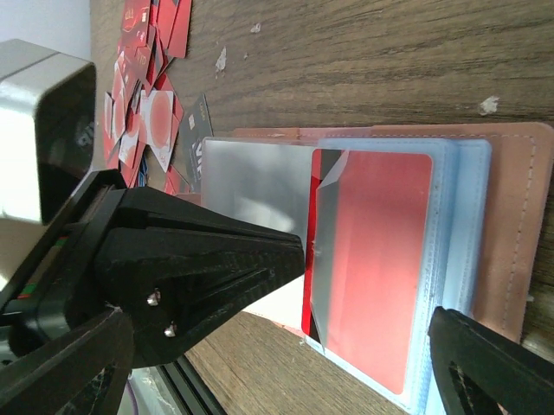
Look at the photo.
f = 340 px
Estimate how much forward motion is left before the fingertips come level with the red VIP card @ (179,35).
239mm
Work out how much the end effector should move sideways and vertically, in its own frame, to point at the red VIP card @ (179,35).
Left: 84mm / up: 84mm
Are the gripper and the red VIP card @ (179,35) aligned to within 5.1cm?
No
